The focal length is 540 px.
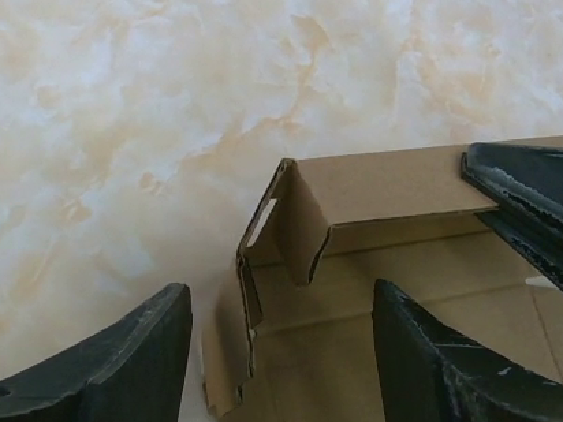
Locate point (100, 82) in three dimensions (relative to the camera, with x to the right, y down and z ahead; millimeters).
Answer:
(-72, -51, 212)

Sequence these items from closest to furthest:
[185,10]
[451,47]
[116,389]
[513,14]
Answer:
[116,389] → [185,10] → [451,47] → [513,14]

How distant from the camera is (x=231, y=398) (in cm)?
16.8

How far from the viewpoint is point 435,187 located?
0.432 feet

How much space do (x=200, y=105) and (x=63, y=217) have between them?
0.232 feet

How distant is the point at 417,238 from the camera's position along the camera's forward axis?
0.220m

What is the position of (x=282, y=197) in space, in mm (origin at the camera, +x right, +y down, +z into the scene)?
(0, -4, 140)

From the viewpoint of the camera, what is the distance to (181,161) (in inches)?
8.22

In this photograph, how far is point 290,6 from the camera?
0.253 metres

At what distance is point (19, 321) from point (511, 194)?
15.3cm

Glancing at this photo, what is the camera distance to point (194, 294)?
191 mm

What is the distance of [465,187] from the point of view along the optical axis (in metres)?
0.133

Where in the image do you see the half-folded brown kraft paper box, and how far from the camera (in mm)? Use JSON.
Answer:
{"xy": [379, 193], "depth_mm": 127}

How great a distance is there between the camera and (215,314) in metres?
0.188

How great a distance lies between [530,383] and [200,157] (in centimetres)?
15.7

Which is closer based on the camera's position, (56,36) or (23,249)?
(23,249)

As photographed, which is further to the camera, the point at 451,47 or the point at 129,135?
the point at 451,47
